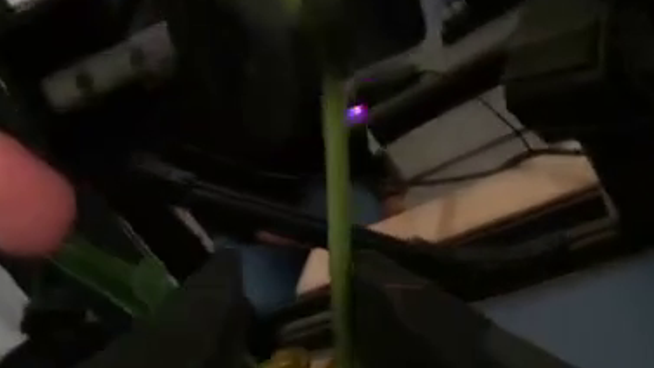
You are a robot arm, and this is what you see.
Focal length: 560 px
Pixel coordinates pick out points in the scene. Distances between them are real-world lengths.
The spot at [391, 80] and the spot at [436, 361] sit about 788 millimetres from each other.
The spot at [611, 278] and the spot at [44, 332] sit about 556 millimetres from each other.
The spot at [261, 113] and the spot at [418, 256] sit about 358 millimetres from each other.
